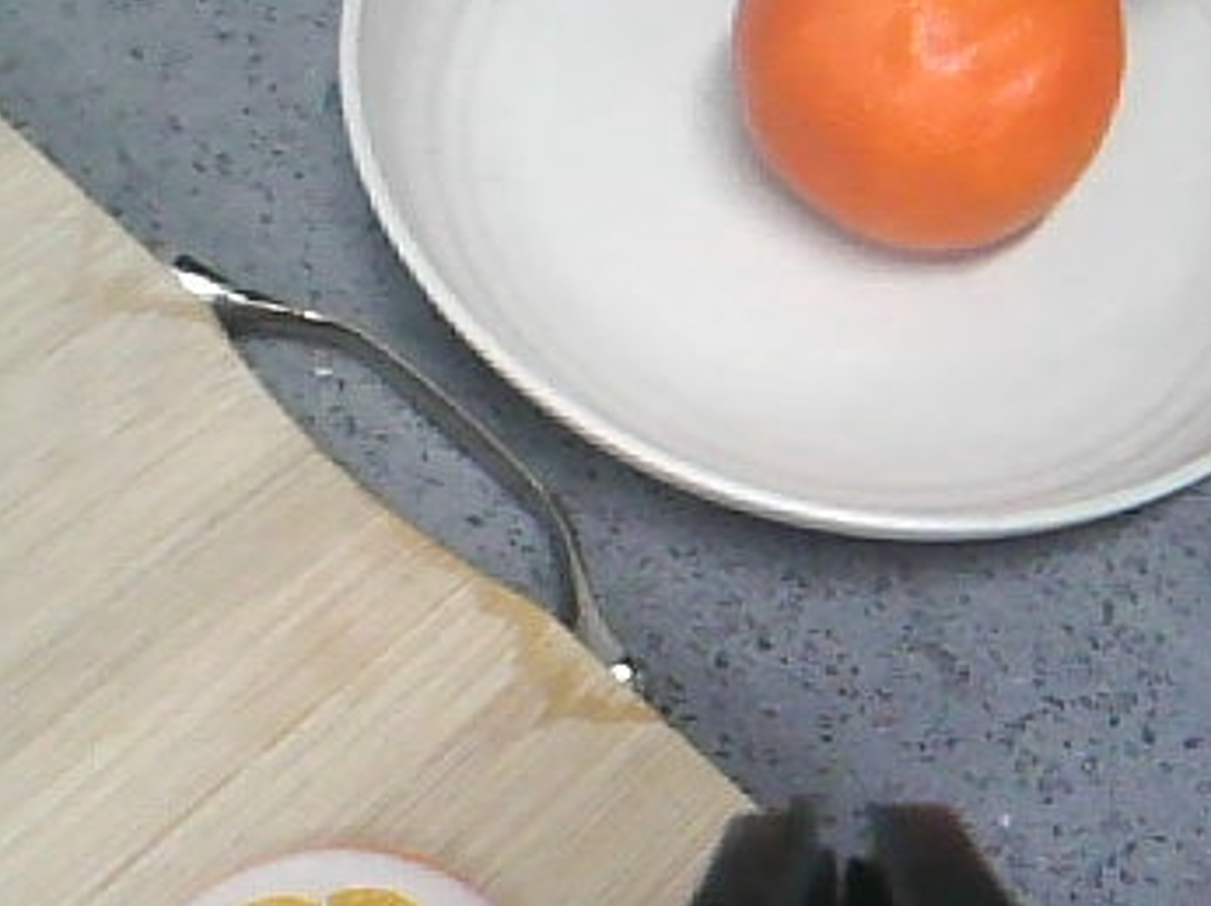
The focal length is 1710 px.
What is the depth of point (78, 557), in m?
0.264
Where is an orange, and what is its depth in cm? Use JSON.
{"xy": [932, 5], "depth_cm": 30.0}
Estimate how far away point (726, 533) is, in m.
0.303
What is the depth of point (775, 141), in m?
0.324
